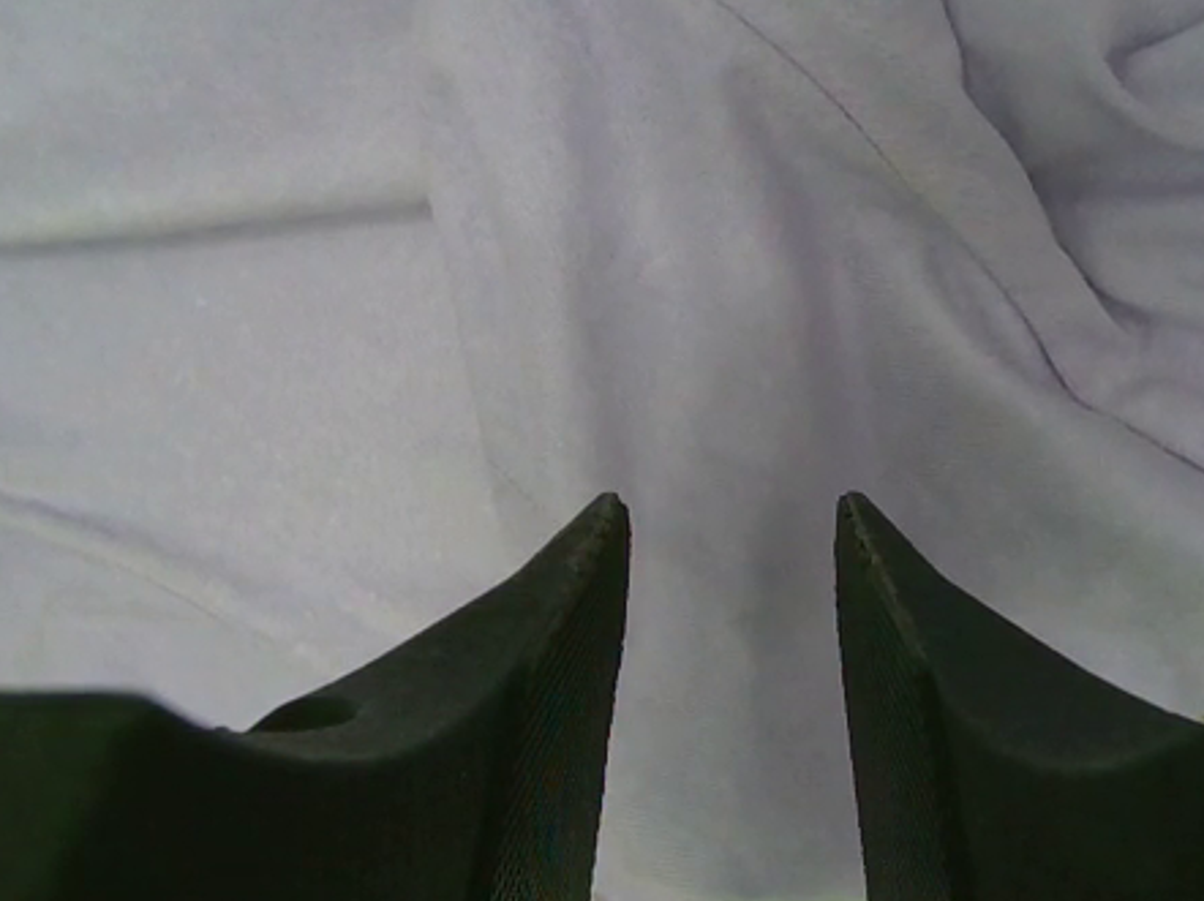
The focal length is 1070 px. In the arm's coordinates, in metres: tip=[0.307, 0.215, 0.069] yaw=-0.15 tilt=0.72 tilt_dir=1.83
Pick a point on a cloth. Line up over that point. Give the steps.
Cloth: pixel (1044, 134)
Going straight down, the gripper lands at: (823, 428)
Error right in the image ≈ 0.036 m
Error up in the image ≈ 0.052 m
Image right, in the arm's axes = (cos(yaw), sin(yaw)) = (cos(-0.15), sin(-0.15)) = (0.989, -0.149)
Image up, in the arm's axes = (-sin(yaw), cos(yaw)) = (0.149, 0.989)
Move = error right × image right + error up × image up = 0.036 × (0.989, -0.149) + 0.052 × (0.149, 0.989) = (0.043, 0.046) m
Target = tip + move = (0.307, 0.215) + (0.043, 0.046) = (0.350, 0.261) m
Length of the move = √(0.043² + 0.046²) = 0.063 m
Already lined up (within 0.02 m)? 0.063 ≥ 0.02, so no
